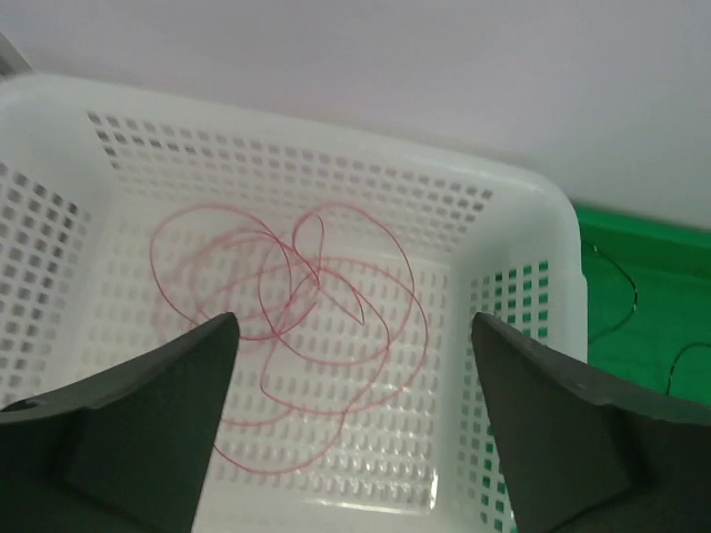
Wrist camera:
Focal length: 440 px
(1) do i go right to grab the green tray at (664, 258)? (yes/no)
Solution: yes
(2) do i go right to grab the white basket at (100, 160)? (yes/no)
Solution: no
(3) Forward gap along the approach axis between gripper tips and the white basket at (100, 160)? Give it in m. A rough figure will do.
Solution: roughly 0.16m
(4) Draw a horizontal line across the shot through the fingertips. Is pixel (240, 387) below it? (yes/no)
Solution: yes
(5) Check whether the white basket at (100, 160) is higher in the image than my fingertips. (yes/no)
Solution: yes
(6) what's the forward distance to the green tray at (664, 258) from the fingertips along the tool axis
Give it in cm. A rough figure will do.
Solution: roughly 15cm
